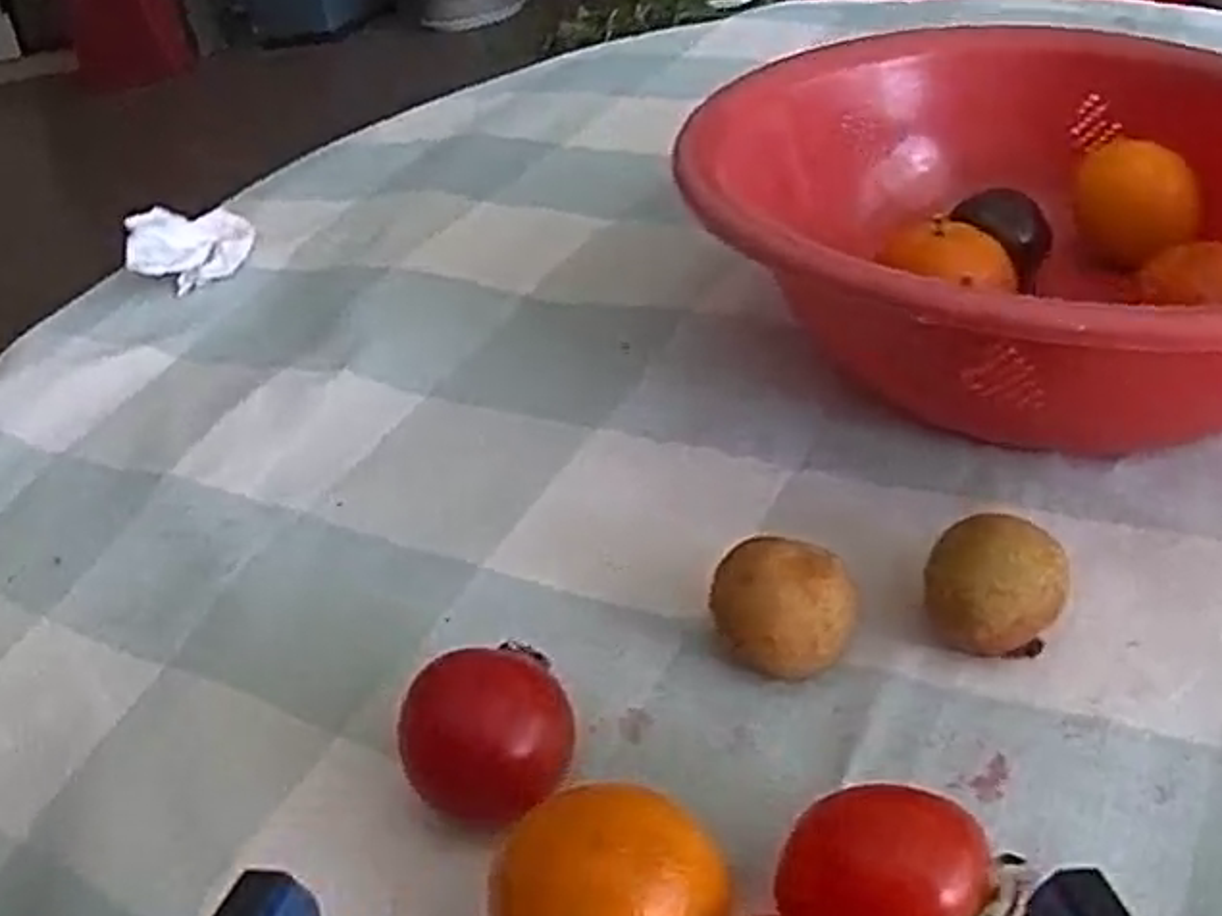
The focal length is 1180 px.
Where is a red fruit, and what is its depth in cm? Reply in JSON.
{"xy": [485, 734], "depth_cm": 20.0}
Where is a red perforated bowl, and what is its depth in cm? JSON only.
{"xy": [807, 160], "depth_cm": 32.4}
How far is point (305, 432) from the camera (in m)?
0.314
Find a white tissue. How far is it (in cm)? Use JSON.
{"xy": [176, 247], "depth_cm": 38.6}
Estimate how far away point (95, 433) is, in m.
0.333
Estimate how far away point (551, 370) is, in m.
0.322
